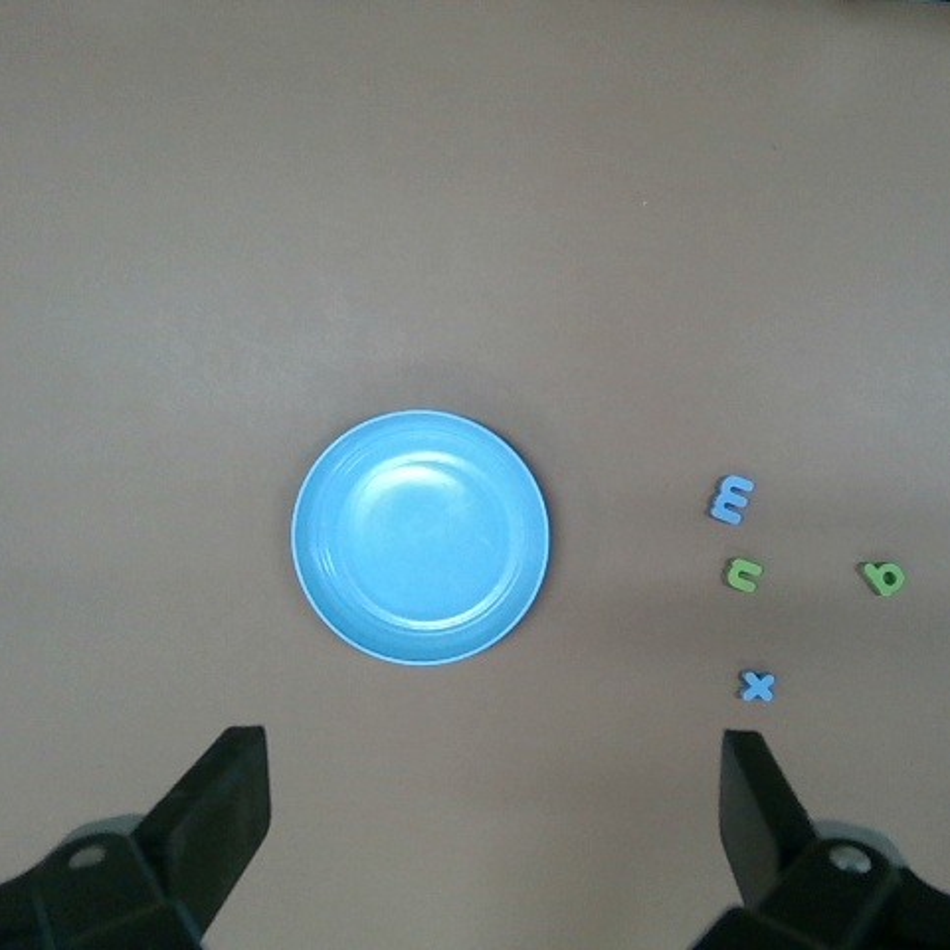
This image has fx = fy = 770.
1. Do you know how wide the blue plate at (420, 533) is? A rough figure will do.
20 centimeters.
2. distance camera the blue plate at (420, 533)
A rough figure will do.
61 centimeters.
